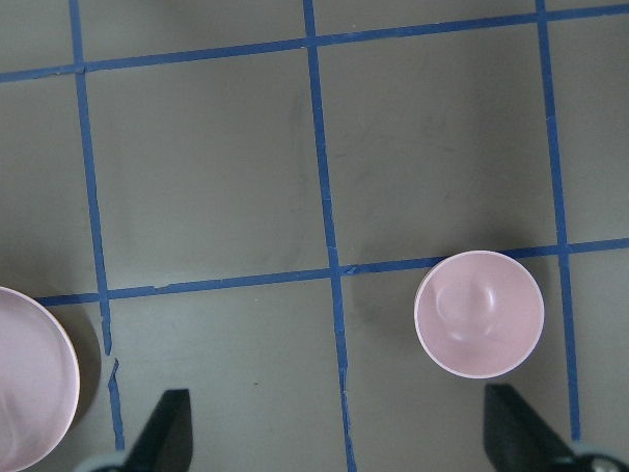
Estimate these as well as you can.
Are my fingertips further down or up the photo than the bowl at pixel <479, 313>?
In the photo, the fingertips appear further down.

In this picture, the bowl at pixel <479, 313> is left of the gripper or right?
right

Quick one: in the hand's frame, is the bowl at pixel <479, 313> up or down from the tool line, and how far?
Move the gripper 68 millimetres down.

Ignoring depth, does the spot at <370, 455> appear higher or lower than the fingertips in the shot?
The spot at <370, 455> is lower in the shot.

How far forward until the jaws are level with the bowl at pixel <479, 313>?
331 millimetres along the approach axis.

